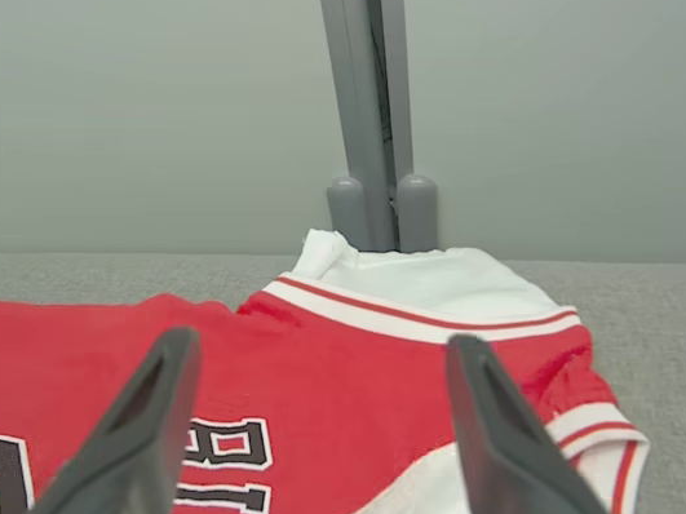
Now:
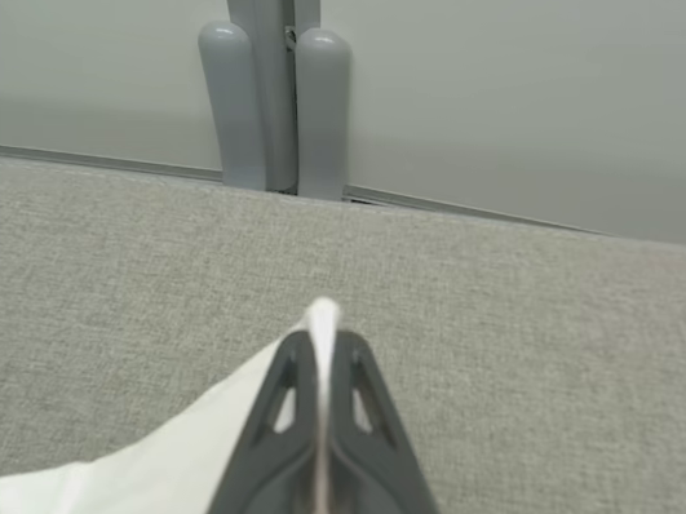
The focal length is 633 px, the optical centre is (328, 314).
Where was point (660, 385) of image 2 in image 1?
[644, 321]
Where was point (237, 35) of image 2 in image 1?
[354, 185]
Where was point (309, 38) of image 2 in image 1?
[406, 181]
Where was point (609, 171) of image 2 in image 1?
[652, 258]
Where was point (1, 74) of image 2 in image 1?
[184, 232]
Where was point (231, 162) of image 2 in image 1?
hidden
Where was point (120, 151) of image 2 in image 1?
hidden
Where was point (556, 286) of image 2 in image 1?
[577, 281]
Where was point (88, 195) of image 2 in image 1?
[289, 261]
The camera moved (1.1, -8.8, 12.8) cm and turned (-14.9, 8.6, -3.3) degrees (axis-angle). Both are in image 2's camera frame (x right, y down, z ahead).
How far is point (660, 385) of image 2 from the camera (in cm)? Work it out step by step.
In image 1: (644, 321)
Lens distortion: small
Corrected for the turn = (644, 321) rotated by (14.9, -8.6, 3.3) degrees = (543, 173)
Disparity in y = 173 - 385 = -212 px
Pixels from centre = 173 - 314 = -141 px
Depth = (focal length * move down - pixels from centre * move ahead) / disparity = (633 * (-8.8) - (-141) * 12.8) / (-212) = (-5570.4 - (-1804.8)) / (-212) = -3765.6 / (-212) = 17.8 cm
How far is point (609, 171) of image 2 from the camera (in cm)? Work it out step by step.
In image 1: (652, 258)
Lens distortion: small
Corrected for the turn = (652, 258) rotated by (14.9, -8.6, 3.3) degrees = (560, 110)
Disparity in y = 110 - 171 = -61 px
Pixels from centre = 110 - 314 = -204 px
Depth = (focal length * move down - pixels from centre * move ahead) / disparity = (633 * (-8.8) - (-204) * 12.8) / (-61) = (-5570.4 - (-2611.2)) / (-61) = -2959.2 / (-61) = 48.5 cm
